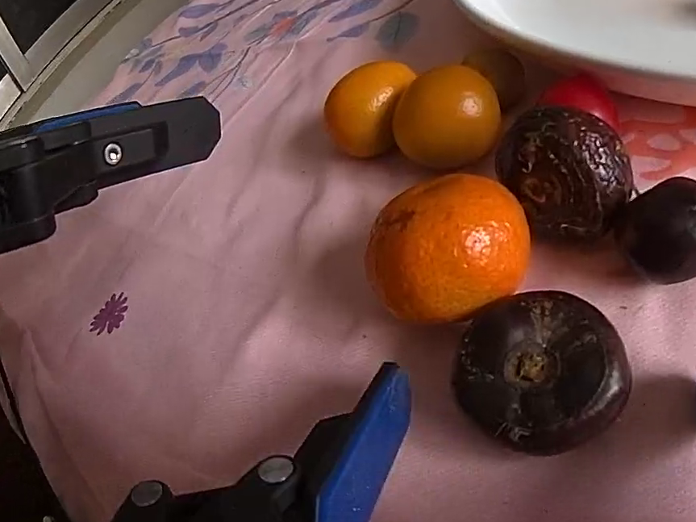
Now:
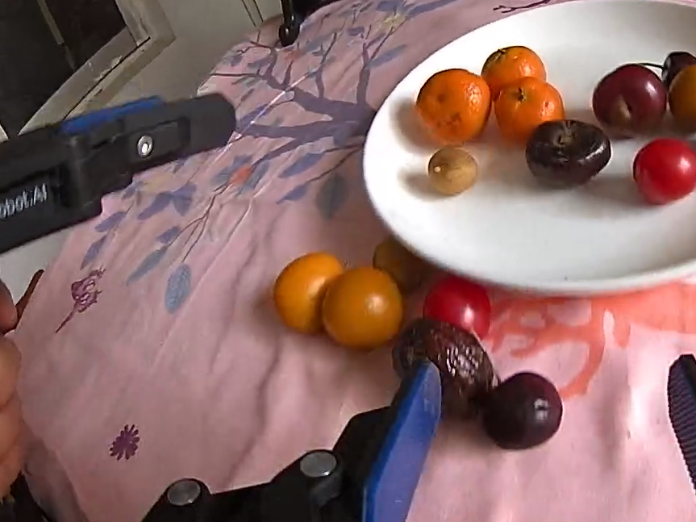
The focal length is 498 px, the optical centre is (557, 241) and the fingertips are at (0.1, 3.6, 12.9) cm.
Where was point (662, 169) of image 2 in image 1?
out of view
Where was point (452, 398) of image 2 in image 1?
[585, 212]
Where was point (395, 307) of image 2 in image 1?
[493, 114]
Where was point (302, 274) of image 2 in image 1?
[366, 86]
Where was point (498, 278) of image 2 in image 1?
[633, 67]
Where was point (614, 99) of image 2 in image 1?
out of view
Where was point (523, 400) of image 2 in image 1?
[681, 210]
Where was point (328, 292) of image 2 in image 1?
[403, 97]
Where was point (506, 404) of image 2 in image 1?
[657, 216]
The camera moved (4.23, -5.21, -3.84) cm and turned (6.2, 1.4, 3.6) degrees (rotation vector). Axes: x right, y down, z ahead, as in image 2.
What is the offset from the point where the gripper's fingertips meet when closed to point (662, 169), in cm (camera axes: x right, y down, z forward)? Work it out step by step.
Same point in image 1: out of view, so can't triangulate
Depth by eye ≈ 21.8 cm
Right of the camera = (x - centre x) × depth / focal length = (662 - 557) × 21.8 / 498 = 4.6 cm
Down from the camera = (y - centre y) × depth / focal length = (169 - 241) × 21.8 / 498 = -3.2 cm
Offset = (right, down, depth) - fingertips = (4.6, -3.2, 21.8) - (0.1, 3.6, 12.9) = (4.5, -6.8, 8.9) cm
Would closing now pinch that exact spot? no
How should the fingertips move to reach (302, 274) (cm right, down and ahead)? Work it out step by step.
Same point in image 1: (366, 86)
Lens distortion: too large to triangulate
Depth by eye ≈ 20.8 cm
Right of the camera ≈ -11.8 cm
Down from the camera ≈ 1.5 cm
Offset = (right, down, depth) - fingertips = (-11.8, 1.5, 20.8) - (0.1, 3.6, 12.9) = (-11.9, -2.1, 7.9) cm
Would closing now pinch that exact spot? no
